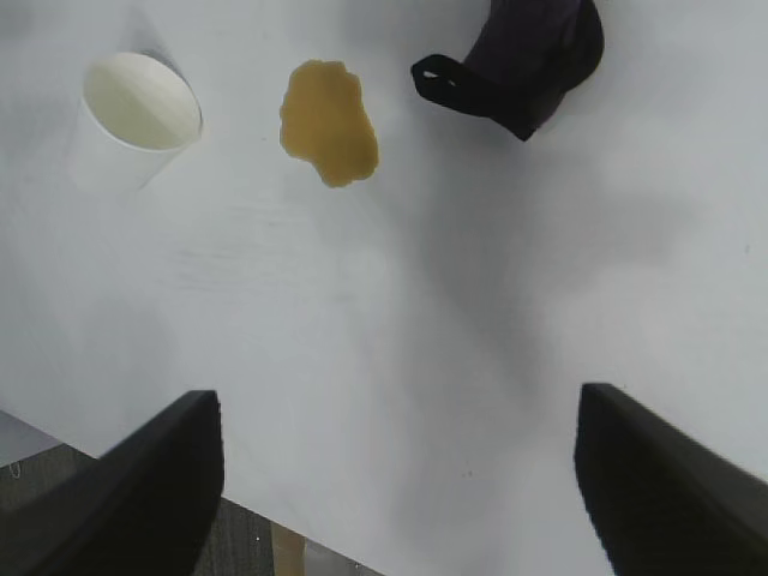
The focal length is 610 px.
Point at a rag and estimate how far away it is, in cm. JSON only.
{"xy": [522, 54], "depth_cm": 24.3}
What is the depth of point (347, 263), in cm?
35.1
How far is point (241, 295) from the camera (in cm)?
39.9
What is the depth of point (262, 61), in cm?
36.2
